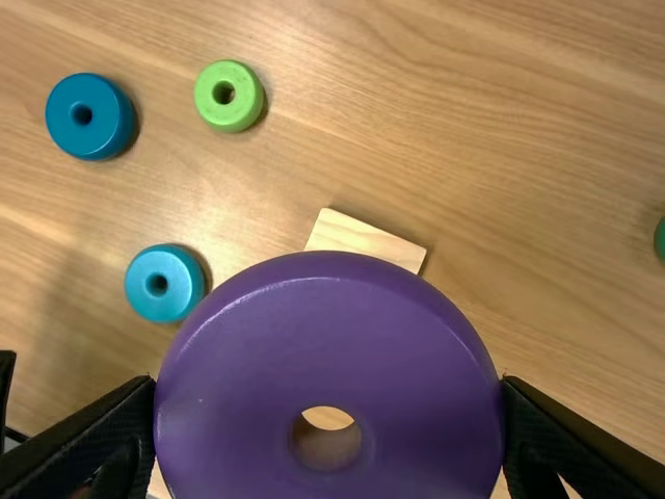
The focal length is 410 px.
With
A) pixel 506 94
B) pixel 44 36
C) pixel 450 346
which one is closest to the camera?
pixel 450 346

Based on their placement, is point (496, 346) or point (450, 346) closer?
point (450, 346)

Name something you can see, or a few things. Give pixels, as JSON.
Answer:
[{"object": "purple ring", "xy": [234, 364]}]

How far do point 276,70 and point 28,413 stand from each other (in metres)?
0.364

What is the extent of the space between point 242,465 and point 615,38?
36.6 cm

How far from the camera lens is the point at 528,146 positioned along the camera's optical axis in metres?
0.301

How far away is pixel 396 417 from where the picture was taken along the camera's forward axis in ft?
0.271

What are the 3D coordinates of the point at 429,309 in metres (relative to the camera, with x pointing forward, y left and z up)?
(0.080, -0.021, -0.012)

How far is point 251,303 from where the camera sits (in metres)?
0.079

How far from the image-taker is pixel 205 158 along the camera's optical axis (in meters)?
0.323

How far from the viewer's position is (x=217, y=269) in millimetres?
328

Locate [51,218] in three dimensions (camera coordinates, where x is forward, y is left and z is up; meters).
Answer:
(0.337, 0.232, 0.027)

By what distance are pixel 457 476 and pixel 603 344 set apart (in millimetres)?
291

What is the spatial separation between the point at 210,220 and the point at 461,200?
198mm

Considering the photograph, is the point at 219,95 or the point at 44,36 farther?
the point at 44,36

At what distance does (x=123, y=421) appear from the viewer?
3.10 inches

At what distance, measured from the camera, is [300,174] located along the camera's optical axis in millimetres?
317

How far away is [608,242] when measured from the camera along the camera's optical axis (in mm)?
301
